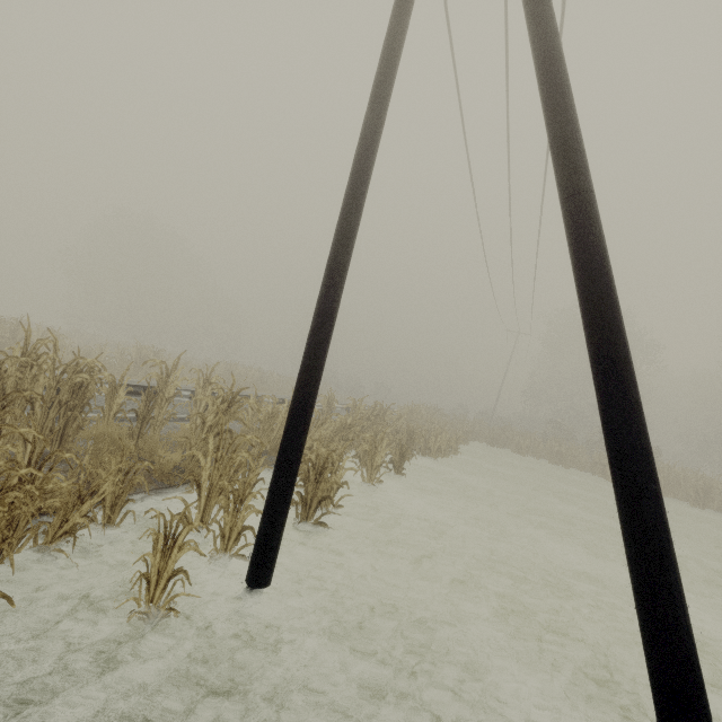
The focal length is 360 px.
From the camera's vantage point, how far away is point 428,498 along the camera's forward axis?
11.3 metres

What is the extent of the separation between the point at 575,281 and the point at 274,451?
8.09m

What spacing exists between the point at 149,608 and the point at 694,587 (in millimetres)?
11710

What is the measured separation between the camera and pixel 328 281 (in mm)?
4102

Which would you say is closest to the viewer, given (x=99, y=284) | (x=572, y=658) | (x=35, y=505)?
(x=35, y=505)

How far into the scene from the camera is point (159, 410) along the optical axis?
7.69 metres

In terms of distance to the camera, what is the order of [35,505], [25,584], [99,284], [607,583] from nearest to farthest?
1. [35,505]
2. [25,584]
3. [607,583]
4. [99,284]

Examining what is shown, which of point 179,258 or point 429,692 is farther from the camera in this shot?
point 179,258

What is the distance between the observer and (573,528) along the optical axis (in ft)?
37.8

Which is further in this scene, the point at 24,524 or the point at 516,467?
the point at 516,467

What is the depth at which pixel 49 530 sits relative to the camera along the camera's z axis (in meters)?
3.61

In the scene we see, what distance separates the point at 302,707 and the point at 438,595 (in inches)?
120

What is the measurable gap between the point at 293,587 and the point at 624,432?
174 inches

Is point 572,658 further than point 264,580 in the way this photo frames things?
Yes

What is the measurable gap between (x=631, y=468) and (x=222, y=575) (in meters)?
4.54

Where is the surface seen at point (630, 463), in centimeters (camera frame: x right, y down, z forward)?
(182, 69, 244)

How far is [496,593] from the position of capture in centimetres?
609

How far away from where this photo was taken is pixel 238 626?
388cm

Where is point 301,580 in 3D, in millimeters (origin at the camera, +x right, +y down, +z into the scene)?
(-830, 3075, 5059)

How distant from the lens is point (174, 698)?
9.57 ft

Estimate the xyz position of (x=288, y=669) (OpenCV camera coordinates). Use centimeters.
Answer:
(-70, 298, 348)

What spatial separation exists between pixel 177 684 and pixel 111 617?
1.08 metres
